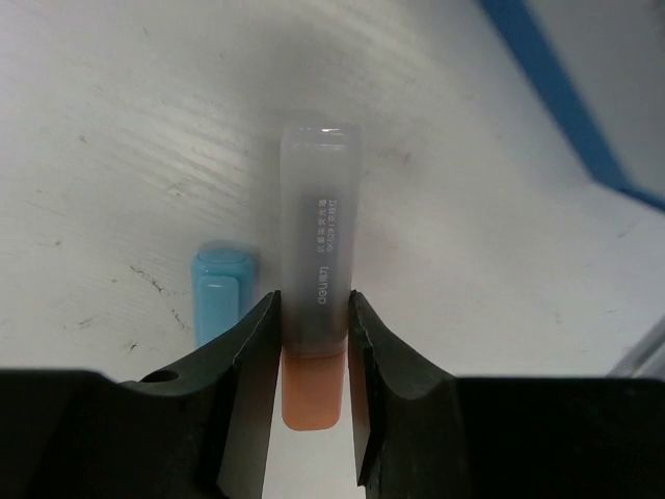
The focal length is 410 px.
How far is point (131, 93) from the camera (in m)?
0.134
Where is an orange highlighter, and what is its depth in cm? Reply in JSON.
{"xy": [322, 155], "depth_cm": 12.1}
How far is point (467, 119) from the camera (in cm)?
14.8
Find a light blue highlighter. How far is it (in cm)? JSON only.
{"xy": [222, 272], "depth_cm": 15.2}
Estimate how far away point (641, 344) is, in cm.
21.2
